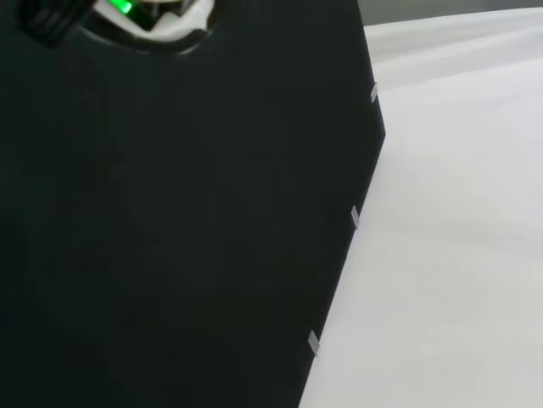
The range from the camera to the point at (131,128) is 439 mm.
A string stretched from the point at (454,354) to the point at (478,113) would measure 563 mm.
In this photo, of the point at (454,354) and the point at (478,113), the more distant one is the point at (478,113).
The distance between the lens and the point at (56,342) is 377 mm.
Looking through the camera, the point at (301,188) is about 748 mm away.
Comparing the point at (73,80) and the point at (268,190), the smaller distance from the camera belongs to the point at (73,80).
